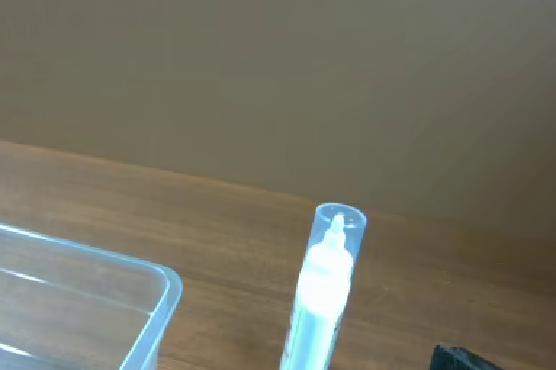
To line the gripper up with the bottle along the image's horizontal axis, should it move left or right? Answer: right
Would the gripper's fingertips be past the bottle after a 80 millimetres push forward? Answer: no
